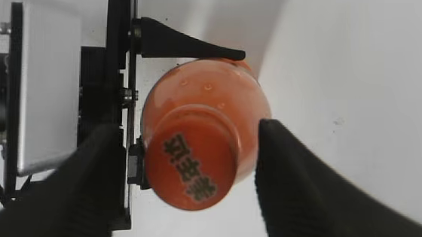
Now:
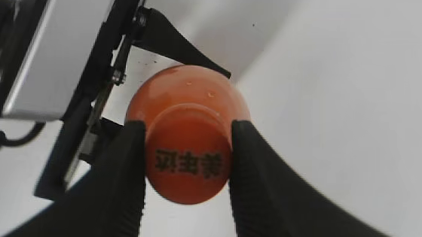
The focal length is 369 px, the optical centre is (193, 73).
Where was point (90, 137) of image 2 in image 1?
[131, 159]
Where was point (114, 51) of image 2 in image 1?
[122, 71]
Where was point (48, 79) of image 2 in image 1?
[49, 122]
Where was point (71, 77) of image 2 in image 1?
[70, 113]
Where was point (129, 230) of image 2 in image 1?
on the gripper
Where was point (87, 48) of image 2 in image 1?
[76, 81]
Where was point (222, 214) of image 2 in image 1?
hidden
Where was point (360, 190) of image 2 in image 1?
out of view
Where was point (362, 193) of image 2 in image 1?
out of view
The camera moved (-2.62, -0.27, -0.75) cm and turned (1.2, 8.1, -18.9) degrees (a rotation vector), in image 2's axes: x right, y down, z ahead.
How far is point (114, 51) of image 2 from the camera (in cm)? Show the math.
In image 1: (122, 71)
Lens distortion: small
Corrected for the turn = (122, 71) rotated by (-1.2, -8.1, 18.9) degrees = (70, 46)
Parallax in x = 70 − 114 = -44 px
Pixels from centre = 70 − 193 = -123 px
Depth = (focal length × move right − pixels from centre × move ahead) ÷ parallax = (369 × (-2.62) − (-123) × (-0.75)) ÷ (-44) = (-966.78 − 92.25) ÷ (-44) = -1059.03 ÷ (-44) = 24.1 cm
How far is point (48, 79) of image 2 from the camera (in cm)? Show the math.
In image 1: (49, 122)
Lens distortion: small
Corrected for the turn = (49, 122) rotated by (-1.2, -8.1, 18.9) degrees = (-25, 72)
Parallax in x = -25 − 48 = -73 px
Pixels from centre = -25 − 193 = -218 px
Depth = (focal length × move right − pixels from centre × move ahead) ÷ parallax = (369 × (-2.62) − (-218) × (-0.75)) ÷ (-73) = (-966.78 − 163.5) ÷ (-73) = -1130.28 ÷ (-73) = 15.5 cm
